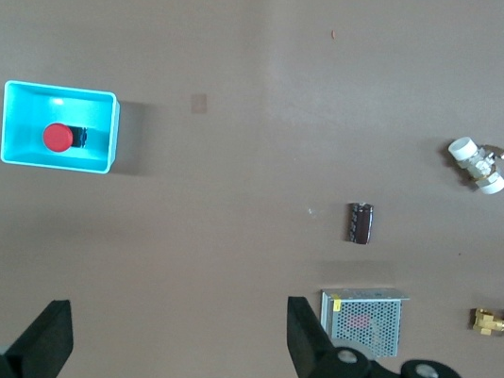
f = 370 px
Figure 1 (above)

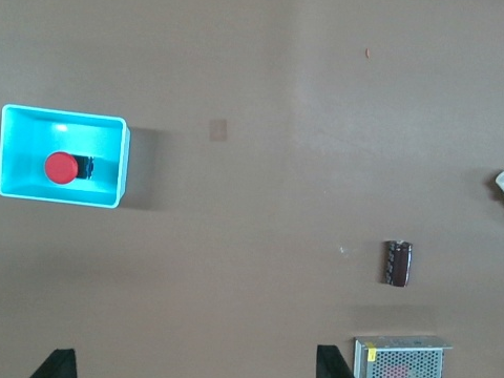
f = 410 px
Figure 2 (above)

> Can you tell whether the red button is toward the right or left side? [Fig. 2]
left
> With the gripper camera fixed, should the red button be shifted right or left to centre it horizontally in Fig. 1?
right
